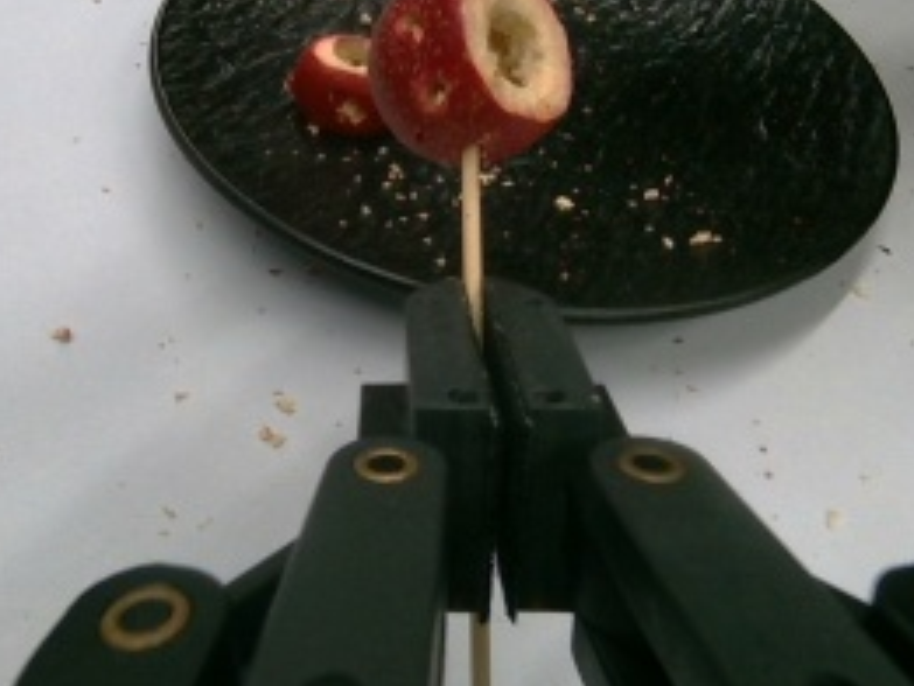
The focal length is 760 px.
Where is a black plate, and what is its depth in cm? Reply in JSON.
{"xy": [702, 187], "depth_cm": 20.0}
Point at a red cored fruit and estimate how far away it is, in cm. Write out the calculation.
Pixel: (330, 75)
Endpoints: (322, 40), (340, 129)
Size in the image = √((340 - 322)² + (129 - 40)²) = 91 px
Real size ≈ 2.4 cm
Distance from the camera = focal length · real size / size in the image = 760 · 2.4 / 91 = 20.0 cm
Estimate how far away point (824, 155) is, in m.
0.20
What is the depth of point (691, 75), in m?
0.24
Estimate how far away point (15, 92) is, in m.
0.22
